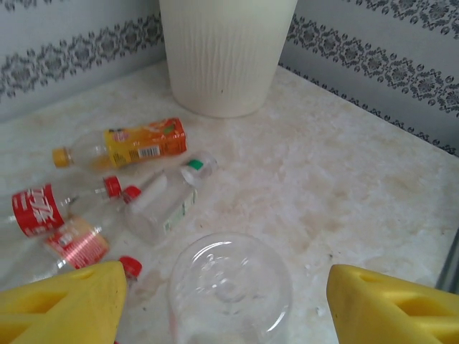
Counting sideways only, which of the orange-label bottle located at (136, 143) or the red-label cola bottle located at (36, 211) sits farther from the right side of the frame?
the red-label cola bottle

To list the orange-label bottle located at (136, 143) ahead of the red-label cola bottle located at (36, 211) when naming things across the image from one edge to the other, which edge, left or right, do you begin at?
right

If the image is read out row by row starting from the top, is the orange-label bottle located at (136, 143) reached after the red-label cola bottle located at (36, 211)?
no

